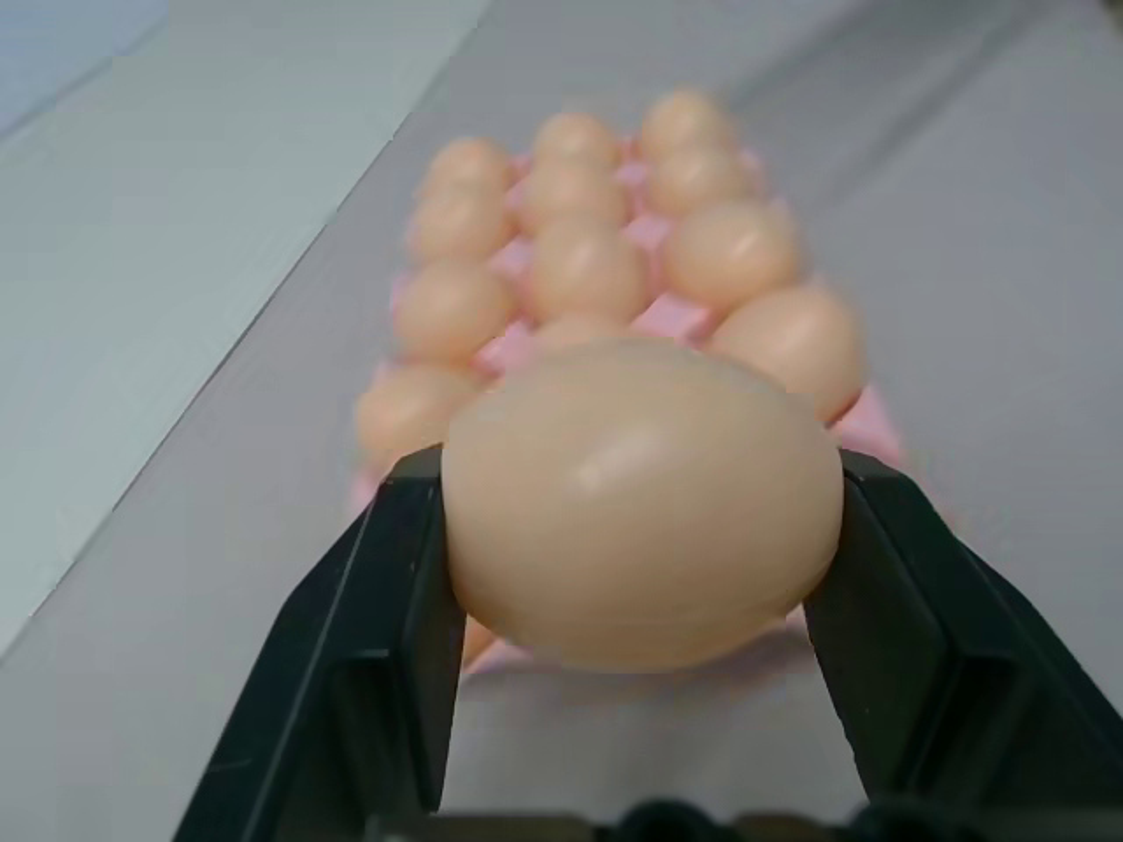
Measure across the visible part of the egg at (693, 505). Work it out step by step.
Physical size ≈ 4.6 cm
Opposite edges: (444, 505), (843, 505)
Size in pixels = 843 − 444 = 399 px
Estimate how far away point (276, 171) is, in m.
0.412
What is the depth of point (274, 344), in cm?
28.9
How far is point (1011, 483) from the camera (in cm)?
17.6
